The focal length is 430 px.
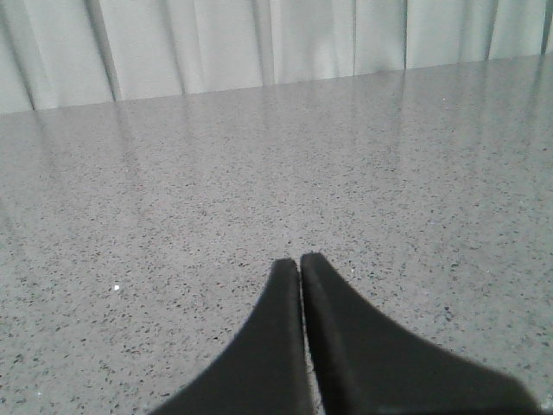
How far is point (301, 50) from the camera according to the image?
0.721 m

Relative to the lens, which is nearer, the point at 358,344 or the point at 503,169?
the point at 358,344

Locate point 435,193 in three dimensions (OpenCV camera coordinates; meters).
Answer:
(0.136, 0.005, 0.346)

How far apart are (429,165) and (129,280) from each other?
278 mm

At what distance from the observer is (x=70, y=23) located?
0.656 meters

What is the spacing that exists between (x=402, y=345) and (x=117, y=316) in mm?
215

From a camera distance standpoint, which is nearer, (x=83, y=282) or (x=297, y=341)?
(x=297, y=341)

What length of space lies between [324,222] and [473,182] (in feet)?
0.451

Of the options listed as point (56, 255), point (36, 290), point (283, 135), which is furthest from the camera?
point (283, 135)

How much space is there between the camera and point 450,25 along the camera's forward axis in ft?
2.387

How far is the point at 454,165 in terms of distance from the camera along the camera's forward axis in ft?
1.281

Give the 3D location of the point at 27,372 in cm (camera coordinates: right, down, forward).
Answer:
(-12.2, 9.4, 21.7)

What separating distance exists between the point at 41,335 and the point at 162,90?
54.2 centimetres

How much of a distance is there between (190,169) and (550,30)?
718 mm

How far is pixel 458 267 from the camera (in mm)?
263

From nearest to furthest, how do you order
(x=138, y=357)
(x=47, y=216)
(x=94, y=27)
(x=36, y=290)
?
1. (x=138, y=357)
2. (x=36, y=290)
3. (x=47, y=216)
4. (x=94, y=27)

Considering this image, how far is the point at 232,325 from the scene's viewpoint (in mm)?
234

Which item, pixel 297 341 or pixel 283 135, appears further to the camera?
pixel 283 135

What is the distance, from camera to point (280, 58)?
717 millimetres

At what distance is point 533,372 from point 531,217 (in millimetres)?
143

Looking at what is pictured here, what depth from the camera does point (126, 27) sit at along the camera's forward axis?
2.192ft

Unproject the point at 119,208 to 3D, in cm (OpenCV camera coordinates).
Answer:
(-12.7, 1.9, 36.9)

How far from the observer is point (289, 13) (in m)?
0.688
